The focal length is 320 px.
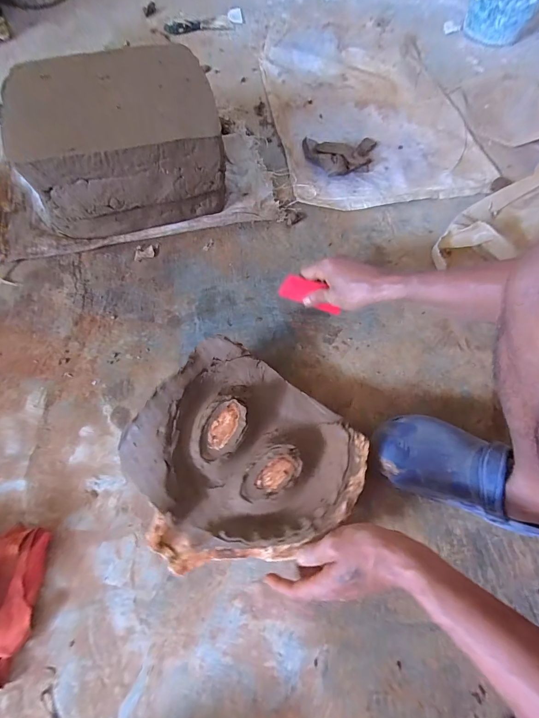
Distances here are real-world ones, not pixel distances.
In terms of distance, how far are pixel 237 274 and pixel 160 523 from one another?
418 mm

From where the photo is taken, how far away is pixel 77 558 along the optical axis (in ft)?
1.38

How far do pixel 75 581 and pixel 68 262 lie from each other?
0.50m

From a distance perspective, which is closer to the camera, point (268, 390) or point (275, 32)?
point (268, 390)

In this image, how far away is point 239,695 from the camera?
1.233ft

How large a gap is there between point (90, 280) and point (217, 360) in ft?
1.02

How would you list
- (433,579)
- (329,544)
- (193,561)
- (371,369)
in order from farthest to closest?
(371,369) → (193,561) → (329,544) → (433,579)

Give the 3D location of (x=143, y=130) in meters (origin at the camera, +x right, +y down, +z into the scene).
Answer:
(-0.195, -0.354, 0.494)

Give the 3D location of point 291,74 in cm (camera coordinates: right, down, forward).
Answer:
(5.5, -72.1, 80.6)

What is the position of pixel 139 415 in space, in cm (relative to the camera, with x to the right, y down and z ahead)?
(-17.1, 7.4, 42.4)

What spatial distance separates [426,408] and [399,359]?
0.09m

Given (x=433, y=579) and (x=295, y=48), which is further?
(x=295, y=48)

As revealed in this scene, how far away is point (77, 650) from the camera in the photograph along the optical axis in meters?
0.38

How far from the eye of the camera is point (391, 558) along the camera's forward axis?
320mm

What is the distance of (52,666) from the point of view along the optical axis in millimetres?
379

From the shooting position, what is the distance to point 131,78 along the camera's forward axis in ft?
1.67

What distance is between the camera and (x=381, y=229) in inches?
25.86

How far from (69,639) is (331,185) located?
845 mm

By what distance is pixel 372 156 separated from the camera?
72.5 cm

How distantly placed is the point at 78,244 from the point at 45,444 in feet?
1.18

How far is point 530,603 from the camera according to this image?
42.5cm

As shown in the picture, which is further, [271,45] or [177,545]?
[271,45]

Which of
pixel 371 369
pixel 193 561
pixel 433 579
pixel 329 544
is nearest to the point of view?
pixel 433 579
